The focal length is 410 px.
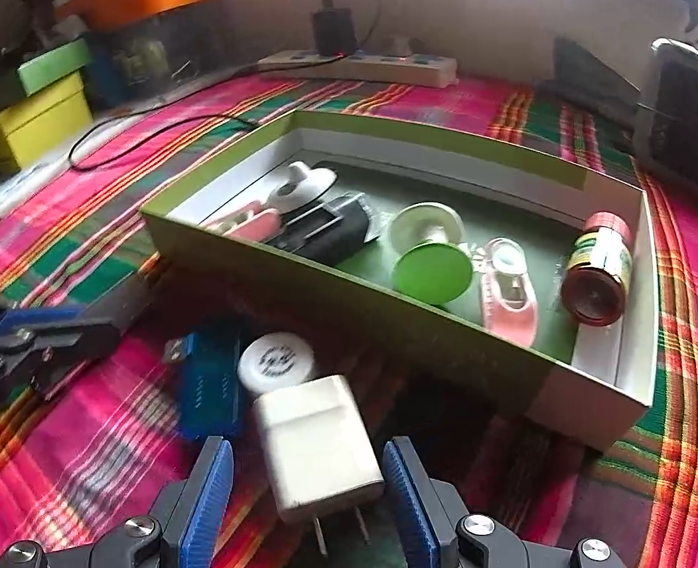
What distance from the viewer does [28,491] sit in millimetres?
115

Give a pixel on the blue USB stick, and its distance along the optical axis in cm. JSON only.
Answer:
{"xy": [208, 387], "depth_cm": 13.9}

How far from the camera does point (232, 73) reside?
57.6 cm

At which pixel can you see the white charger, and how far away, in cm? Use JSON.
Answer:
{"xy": [317, 443], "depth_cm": 11.5}

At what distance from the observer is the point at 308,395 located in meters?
0.127

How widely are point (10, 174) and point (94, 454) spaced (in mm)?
512

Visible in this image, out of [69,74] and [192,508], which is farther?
[69,74]

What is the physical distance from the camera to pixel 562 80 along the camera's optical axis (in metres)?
0.428

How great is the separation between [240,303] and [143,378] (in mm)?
57

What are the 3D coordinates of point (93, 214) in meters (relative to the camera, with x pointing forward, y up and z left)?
(0.274, 0.062, 0.198)

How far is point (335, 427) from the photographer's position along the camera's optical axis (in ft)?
0.389

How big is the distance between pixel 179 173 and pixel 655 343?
32.7 cm

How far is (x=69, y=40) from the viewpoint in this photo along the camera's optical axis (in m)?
0.461

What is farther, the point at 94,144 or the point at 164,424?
the point at 94,144

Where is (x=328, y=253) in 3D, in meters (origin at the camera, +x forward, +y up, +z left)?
(0.188, 0.014, 0.009)

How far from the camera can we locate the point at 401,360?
6.16 inches

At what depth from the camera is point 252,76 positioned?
535 millimetres

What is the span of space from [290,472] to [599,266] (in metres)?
0.143

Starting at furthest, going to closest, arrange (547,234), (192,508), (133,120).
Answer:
1. (133,120)
2. (547,234)
3. (192,508)
